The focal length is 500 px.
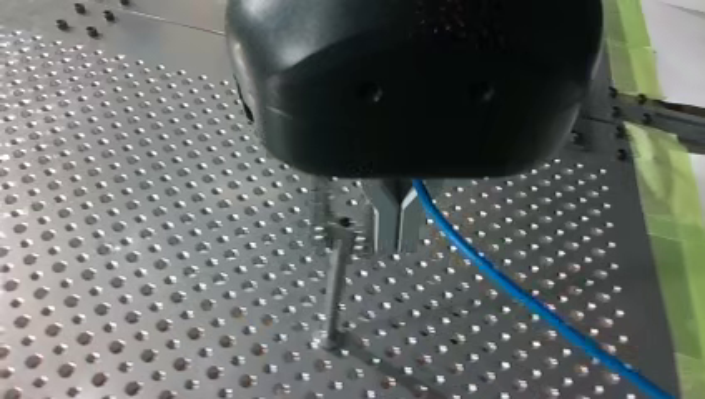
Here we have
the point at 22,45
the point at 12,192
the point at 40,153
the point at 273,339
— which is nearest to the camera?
the point at 273,339

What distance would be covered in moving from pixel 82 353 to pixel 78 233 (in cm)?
8.8

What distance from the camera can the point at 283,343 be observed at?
31.4cm

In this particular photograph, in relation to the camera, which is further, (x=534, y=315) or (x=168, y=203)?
(x=168, y=203)

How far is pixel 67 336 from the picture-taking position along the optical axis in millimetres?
302

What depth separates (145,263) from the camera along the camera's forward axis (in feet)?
1.105

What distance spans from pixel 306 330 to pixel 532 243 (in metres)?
0.183

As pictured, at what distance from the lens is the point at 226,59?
1.564 feet

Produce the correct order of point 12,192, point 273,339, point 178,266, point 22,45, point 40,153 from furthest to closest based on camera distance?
point 22,45 → point 40,153 → point 12,192 → point 178,266 → point 273,339

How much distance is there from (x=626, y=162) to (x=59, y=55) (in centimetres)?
51.3

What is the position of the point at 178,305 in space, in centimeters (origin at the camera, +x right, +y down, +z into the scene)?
(-11.4, 5.7, 32.1)

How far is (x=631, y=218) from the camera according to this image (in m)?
0.408

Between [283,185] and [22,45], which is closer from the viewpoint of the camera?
[283,185]

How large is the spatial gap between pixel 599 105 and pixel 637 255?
17.6cm

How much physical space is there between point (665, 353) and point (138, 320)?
34.3 centimetres

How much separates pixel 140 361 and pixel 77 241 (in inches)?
4.10

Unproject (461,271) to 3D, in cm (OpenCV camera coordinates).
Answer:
(7.3, 4.0, 36.0)

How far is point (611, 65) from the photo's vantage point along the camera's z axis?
0.537 metres

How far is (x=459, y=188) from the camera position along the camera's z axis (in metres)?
0.409

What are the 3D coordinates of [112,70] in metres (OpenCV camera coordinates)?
(-0.218, -0.128, 0.450)

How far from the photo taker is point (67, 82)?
43.4 centimetres

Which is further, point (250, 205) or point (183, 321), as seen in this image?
point (250, 205)

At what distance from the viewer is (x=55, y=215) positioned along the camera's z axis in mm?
352
